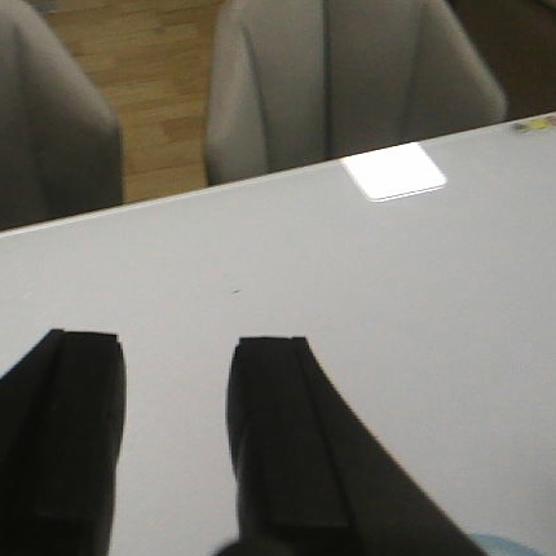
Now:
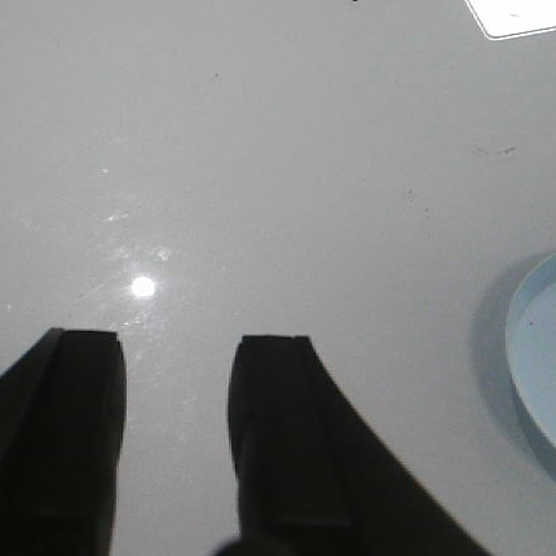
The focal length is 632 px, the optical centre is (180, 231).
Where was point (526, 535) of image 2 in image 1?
out of view
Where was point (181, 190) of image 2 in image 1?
hidden
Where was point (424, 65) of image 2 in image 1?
hidden
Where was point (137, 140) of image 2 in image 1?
hidden
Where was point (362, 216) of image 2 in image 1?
hidden
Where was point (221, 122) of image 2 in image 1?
hidden
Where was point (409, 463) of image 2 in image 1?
out of view
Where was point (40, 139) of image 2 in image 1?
out of view
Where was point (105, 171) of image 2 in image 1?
hidden
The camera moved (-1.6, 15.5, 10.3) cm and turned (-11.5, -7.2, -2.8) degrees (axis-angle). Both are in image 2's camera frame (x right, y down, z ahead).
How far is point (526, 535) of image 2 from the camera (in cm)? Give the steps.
Same point in image 1: out of view, so can't triangulate
Estimated depth ≈ 37.3 cm
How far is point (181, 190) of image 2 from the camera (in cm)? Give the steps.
Same point in image 1: hidden, so can't triangulate
Estimated depth ≈ 53.3 cm
